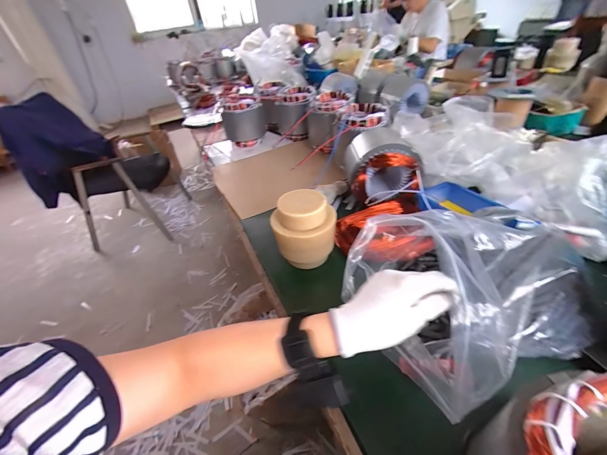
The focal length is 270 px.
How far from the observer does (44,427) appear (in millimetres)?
181

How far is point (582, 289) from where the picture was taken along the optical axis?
0.347 metres

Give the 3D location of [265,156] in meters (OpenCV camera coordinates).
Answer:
(-0.139, -0.256, 0.993)

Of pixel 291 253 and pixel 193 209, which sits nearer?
pixel 291 253

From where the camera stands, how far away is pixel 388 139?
602 mm

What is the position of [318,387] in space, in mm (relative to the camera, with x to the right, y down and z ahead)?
(15, 164, 282)

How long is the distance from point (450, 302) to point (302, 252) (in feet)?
0.839

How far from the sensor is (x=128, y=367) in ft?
0.884

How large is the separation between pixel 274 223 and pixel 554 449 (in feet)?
1.334

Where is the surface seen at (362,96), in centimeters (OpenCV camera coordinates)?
(26.9, -60.4, 126.3)

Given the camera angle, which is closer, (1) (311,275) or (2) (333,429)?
(2) (333,429)

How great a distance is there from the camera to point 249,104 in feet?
3.409

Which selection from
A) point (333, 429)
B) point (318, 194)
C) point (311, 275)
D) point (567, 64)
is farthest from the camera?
point (567, 64)

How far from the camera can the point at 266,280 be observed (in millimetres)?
519

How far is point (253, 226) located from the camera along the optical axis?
0.653m

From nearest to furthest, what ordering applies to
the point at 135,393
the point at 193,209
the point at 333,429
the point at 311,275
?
the point at 135,393
the point at 333,429
the point at 311,275
the point at 193,209

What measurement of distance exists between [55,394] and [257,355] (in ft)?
0.539

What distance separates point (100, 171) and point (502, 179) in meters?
2.016

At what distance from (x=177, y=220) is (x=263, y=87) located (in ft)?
4.756

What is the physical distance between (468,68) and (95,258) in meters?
2.681

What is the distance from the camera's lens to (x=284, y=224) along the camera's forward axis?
468 millimetres

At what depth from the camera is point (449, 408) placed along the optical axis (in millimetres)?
270

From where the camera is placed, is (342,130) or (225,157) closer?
(342,130)
